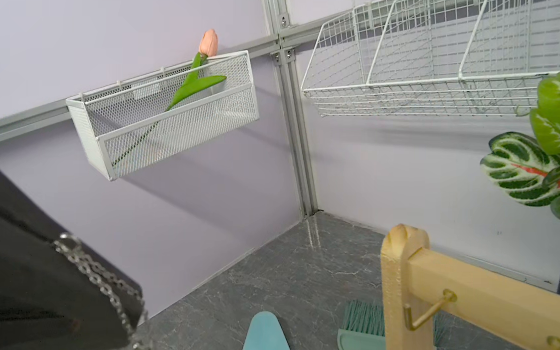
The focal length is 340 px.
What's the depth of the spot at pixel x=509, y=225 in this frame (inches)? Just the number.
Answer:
21.8
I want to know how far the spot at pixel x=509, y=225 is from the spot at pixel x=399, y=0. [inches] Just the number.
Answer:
13.7
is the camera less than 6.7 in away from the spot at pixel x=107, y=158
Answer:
no
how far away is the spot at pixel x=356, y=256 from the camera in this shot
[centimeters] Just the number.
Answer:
66.0
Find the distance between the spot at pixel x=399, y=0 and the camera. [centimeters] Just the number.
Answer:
56.2
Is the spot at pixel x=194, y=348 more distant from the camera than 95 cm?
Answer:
no
